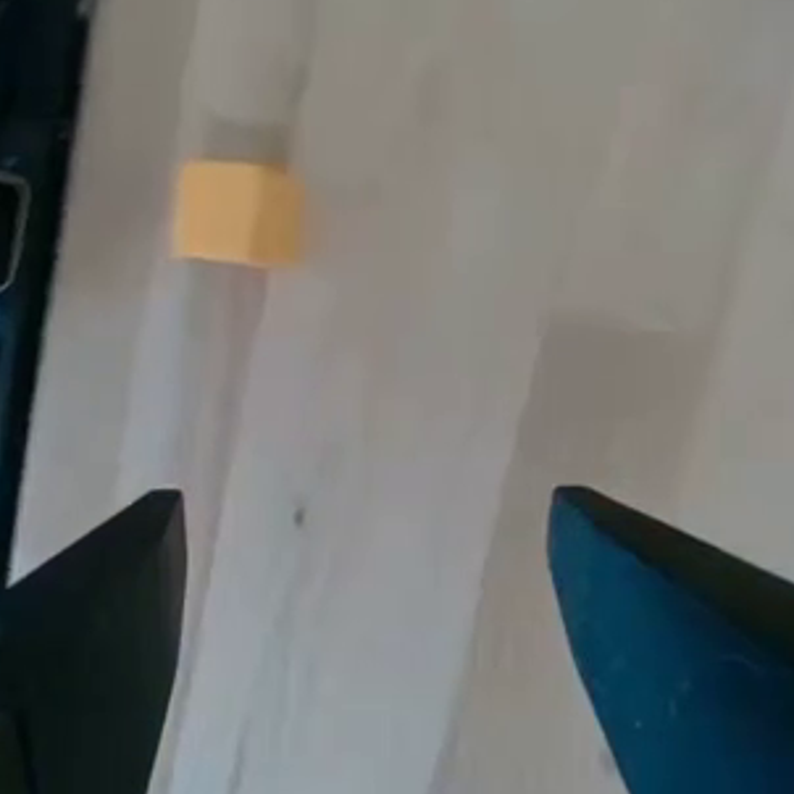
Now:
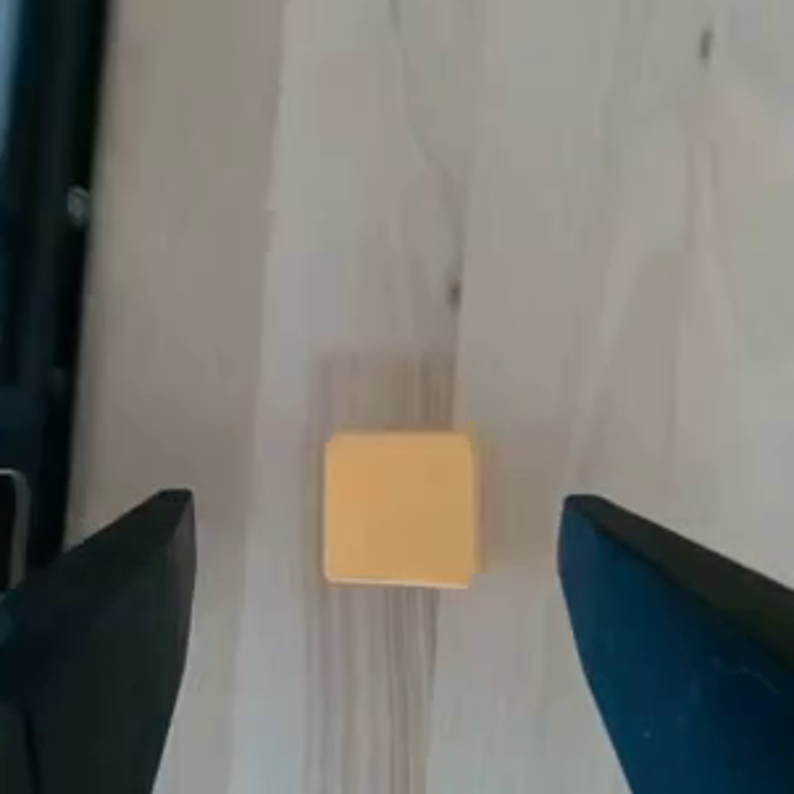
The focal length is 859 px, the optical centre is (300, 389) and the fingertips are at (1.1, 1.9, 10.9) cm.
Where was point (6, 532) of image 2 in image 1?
[11, 218]
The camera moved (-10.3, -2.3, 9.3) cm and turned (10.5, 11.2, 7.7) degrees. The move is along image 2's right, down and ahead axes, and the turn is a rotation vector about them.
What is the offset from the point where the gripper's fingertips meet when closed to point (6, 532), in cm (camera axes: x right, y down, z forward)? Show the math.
Match in image 1: (11, 218)
Lens distortion: small
With the camera's turn undone = (11, 218) rotated by (-10.5, -11.2, -7.7) degrees = (-197, 424)
Parallax in x = -197 - 6 = -203 px
Pixels from centre = -197 - 300 = -497 px
Depth = (focal length * move right - pixels from centre * move ahead) / parallax = (859 * (-10.3) - (-497) * 9.3) / (-203) = (-8847.7 - (-4622.1)) / (-203) = -4225.6 / (-203) = 20.8 cm
Right of the camera = (x - centre x) * depth / focal length = (6 - 300) * 20.8 / 859 = -7.1 cm
Down from the camera = (y - centre y) * depth / focal length = (532 - 389) * 20.8 / 859 = 3.5 cm
Offset = (right, down, depth) - fingertips = (-7.1, 3.5, 20.8) - (1.1, 1.9, 10.9) = (-8.2, 1.6, 9.9) cm
Between the fingers? no
